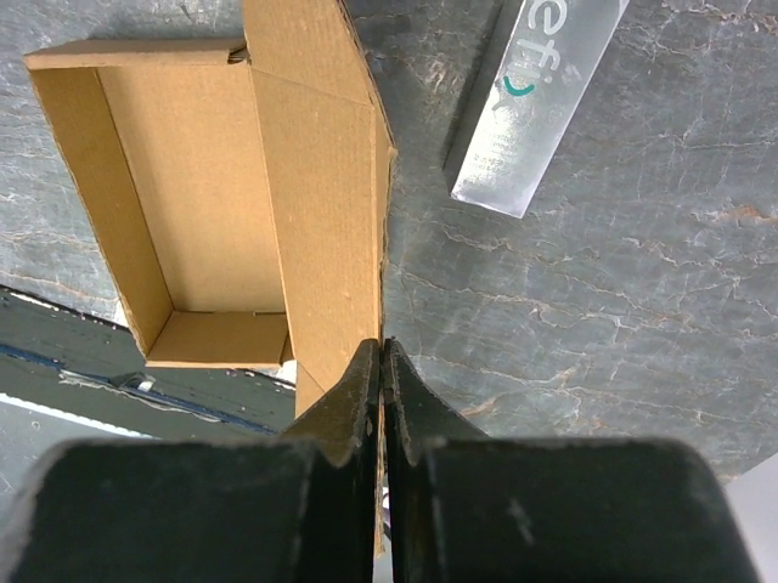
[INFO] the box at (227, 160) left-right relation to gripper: left
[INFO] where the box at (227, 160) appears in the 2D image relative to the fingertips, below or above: above
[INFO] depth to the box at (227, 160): 0.273 metres
